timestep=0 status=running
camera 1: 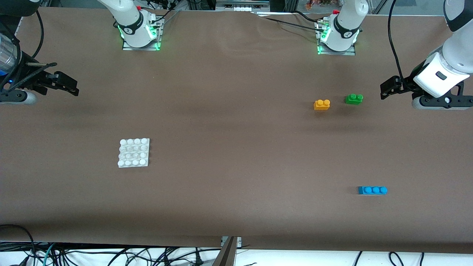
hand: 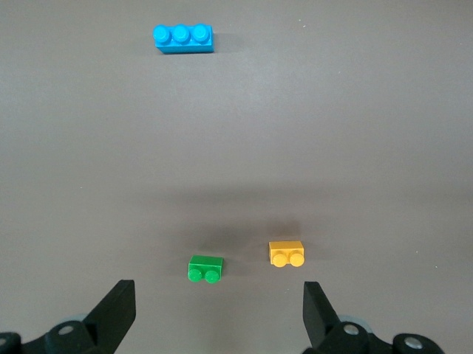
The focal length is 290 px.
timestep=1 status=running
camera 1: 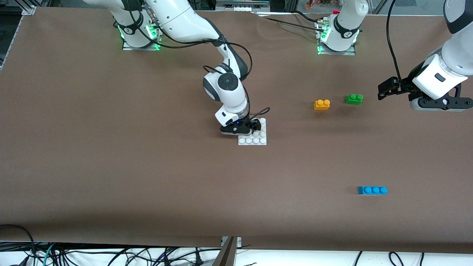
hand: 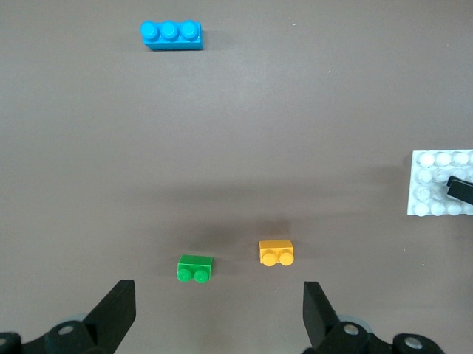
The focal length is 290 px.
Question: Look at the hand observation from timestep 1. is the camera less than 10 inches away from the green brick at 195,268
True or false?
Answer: false

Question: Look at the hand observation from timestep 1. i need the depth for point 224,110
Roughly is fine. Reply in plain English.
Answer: The camera is 20 inches from point 224,110.

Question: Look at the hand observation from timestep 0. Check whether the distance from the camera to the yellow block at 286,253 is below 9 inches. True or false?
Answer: false

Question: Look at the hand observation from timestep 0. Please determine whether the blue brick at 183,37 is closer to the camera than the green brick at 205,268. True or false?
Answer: true

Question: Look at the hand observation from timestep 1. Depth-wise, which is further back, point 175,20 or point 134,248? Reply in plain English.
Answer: point 134,248

